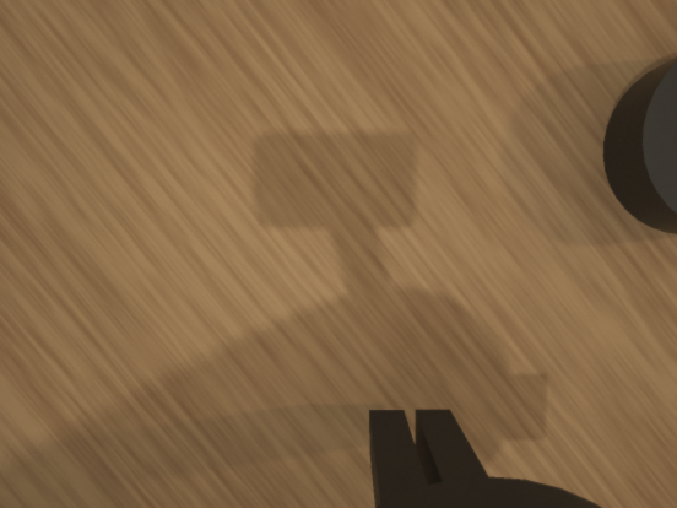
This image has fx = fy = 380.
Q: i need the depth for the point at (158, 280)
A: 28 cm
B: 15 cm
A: B
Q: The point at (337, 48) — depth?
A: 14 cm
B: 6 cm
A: A
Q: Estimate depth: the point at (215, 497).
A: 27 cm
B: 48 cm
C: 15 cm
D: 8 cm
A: C
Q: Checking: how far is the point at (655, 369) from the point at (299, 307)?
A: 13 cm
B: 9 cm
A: A
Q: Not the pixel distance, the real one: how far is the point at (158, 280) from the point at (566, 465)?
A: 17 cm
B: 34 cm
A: A
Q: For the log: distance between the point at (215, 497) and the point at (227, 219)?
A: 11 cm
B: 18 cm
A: A
